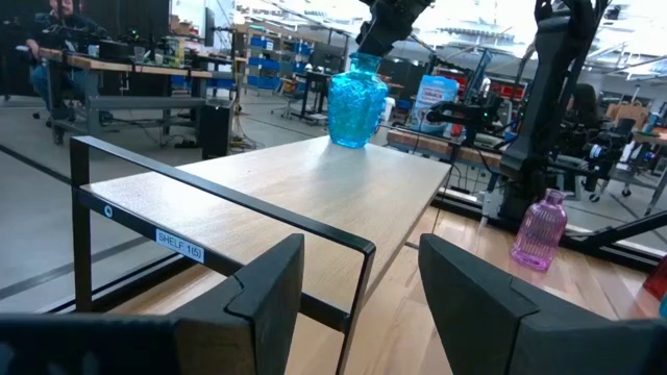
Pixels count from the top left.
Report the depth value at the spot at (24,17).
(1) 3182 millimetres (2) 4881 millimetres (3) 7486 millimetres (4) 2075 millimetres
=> 1
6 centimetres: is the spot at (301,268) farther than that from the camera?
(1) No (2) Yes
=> 2
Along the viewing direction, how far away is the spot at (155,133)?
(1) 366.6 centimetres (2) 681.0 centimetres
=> 1
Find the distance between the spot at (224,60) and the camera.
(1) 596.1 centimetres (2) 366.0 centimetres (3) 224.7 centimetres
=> 2
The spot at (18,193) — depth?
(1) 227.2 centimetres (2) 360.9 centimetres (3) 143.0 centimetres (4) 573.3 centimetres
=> 1
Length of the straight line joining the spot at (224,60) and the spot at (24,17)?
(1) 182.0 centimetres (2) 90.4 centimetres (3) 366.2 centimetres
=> 1
